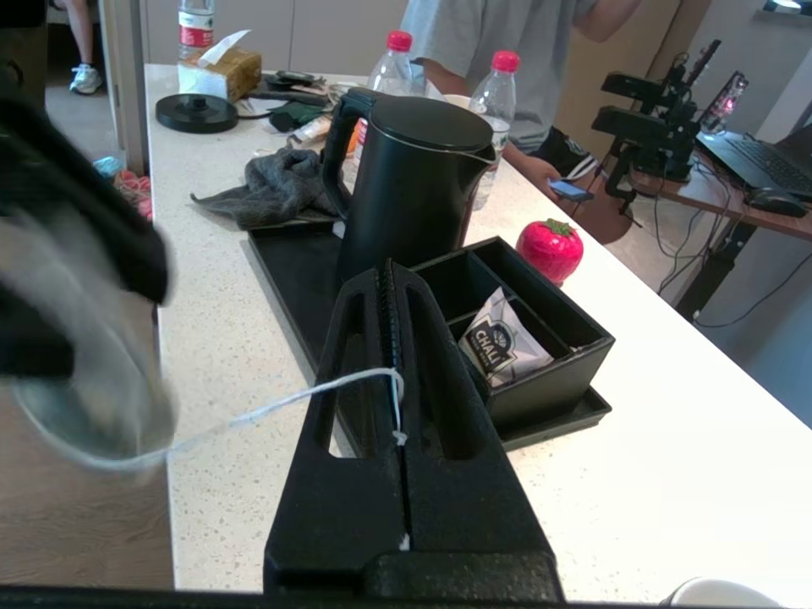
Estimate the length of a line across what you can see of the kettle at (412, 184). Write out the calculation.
True size ≈ 16.4 cm
Endpoints: (398, 96), (424, 260)
Size in pixels = √((424 - 398)² + (260 - 96)²) = 166 px
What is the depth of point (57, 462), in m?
1.336
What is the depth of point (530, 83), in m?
1.341
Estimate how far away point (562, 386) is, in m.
0.449
